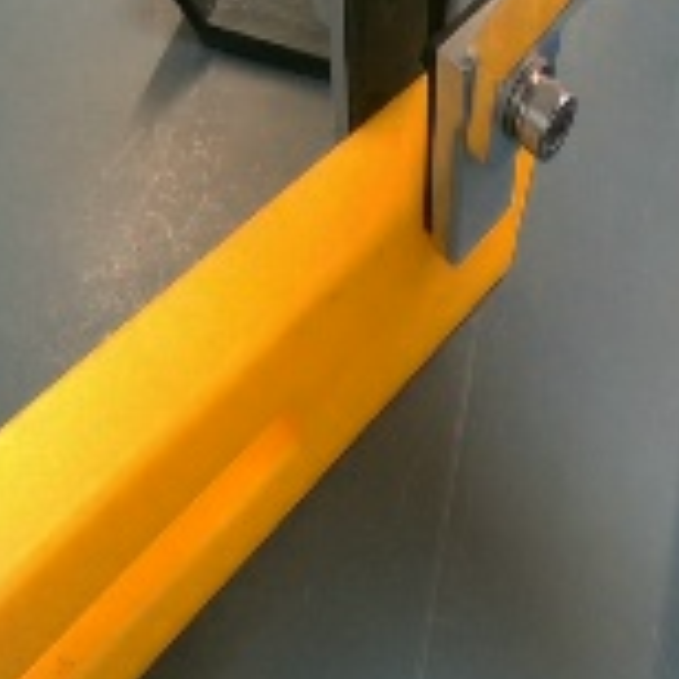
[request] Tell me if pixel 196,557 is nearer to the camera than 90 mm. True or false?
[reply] False
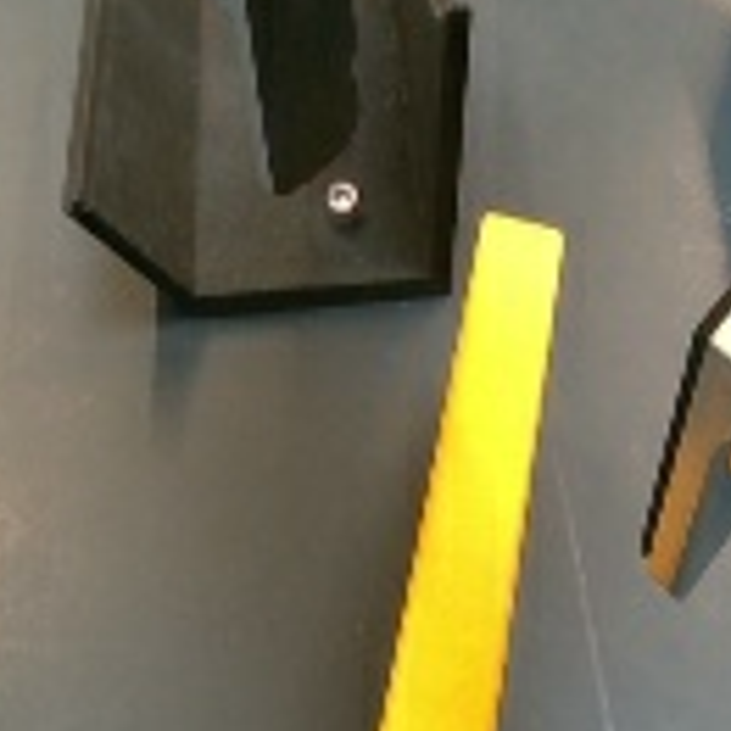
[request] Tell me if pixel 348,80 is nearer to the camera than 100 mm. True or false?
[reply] False
